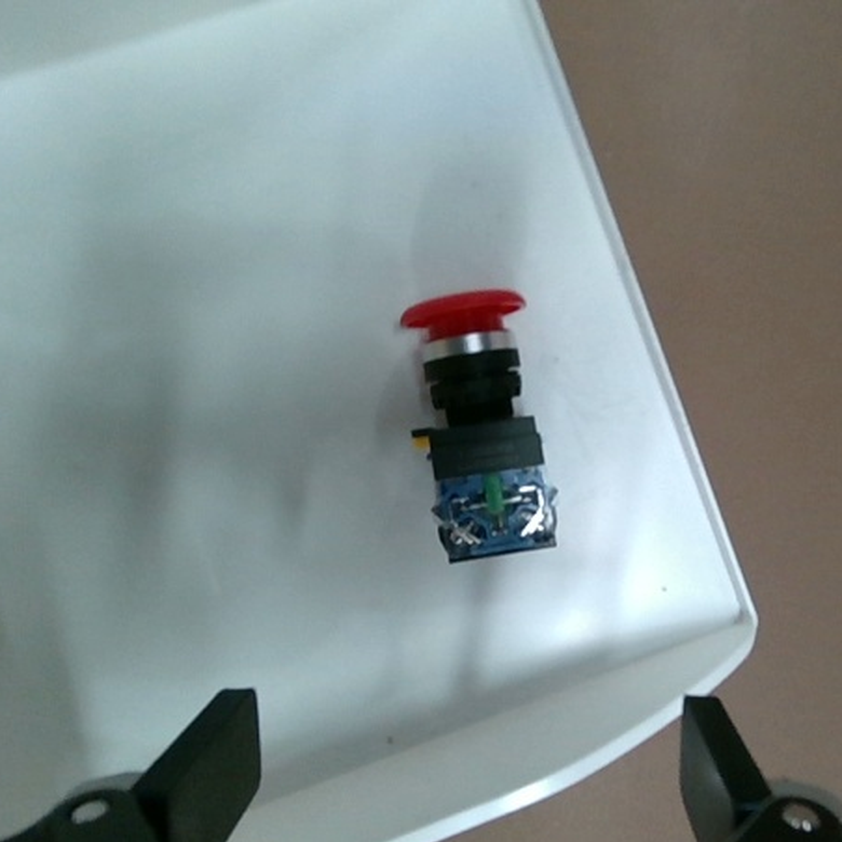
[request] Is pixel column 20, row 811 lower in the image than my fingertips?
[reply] yes
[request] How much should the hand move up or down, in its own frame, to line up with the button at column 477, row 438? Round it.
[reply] up by 6 centimeters
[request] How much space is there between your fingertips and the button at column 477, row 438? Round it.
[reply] 9 centimeters
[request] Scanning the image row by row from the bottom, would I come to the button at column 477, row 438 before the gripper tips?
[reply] no
